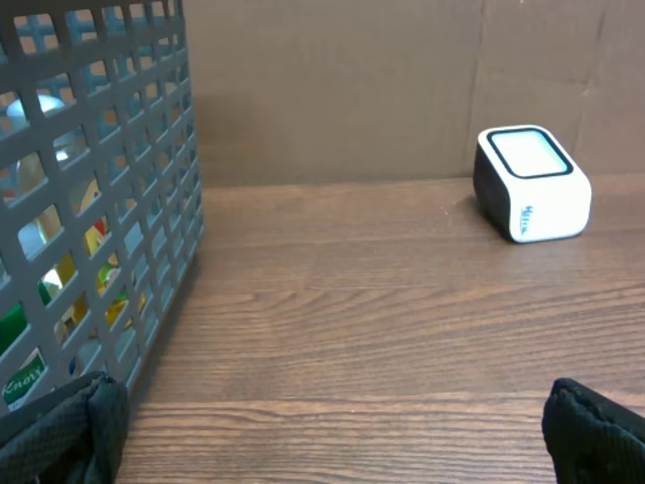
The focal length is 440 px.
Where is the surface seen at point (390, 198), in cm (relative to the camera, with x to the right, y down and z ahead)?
(8.9, -5.7, 56.9)

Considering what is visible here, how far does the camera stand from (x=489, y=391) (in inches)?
11.64

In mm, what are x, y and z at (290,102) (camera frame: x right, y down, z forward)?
(-41, -184, 579)

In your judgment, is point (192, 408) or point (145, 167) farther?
point (192, 408)

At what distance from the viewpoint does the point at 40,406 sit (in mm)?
75

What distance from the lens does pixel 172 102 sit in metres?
0.321

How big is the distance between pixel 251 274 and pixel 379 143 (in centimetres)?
27.8

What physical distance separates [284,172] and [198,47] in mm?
193

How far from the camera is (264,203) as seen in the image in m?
0.580

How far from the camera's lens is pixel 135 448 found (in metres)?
0.276

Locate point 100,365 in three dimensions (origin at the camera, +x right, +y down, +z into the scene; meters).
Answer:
(-0.112, 0.062, 0.221)

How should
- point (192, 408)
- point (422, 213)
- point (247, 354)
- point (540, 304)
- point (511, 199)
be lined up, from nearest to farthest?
point (192, 408)
point (247, 354)
point (540, 304)
point (511, 199)
point (422, 213)

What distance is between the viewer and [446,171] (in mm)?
615

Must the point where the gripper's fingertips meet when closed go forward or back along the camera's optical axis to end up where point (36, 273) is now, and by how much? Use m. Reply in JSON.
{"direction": "forward", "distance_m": 0.075}

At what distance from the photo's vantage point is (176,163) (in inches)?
13.15

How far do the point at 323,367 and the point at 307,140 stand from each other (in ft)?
1.192

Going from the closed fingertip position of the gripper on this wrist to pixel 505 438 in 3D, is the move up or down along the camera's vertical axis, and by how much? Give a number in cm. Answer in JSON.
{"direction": "down", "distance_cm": 8.7}

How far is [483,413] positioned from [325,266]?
8.16 inches

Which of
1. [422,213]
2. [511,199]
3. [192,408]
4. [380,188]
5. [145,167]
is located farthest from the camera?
[380,188]

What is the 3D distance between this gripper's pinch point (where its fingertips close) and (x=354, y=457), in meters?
0.192

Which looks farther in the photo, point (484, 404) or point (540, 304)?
point (540, 304)

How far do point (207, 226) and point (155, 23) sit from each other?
28.0cm

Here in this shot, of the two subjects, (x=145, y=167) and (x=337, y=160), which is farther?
(x=337, y=160)

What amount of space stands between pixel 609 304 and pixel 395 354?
194 mm

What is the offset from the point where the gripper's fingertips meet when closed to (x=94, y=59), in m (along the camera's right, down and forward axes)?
(-0.108, -0.119, 0.111)

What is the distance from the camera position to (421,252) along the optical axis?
0.454m

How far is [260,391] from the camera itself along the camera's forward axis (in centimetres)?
30.8
